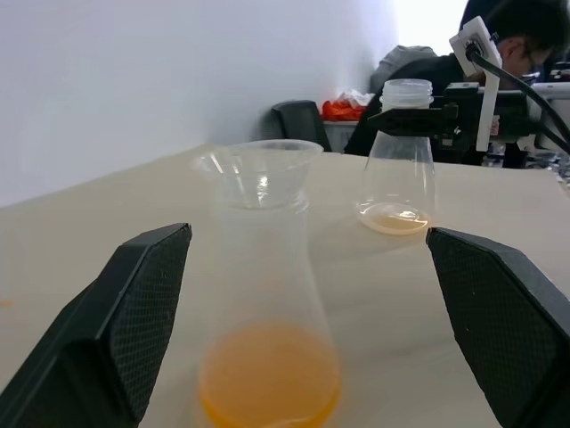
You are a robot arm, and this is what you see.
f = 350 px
| the surface at column 512, row 301 z distance from camera | 7 centimetres |
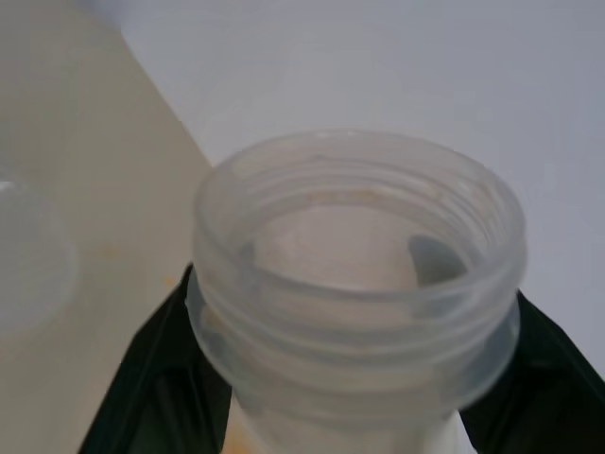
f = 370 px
| the surface at column 163, row 326 z distance from camera | 7 centimetres |
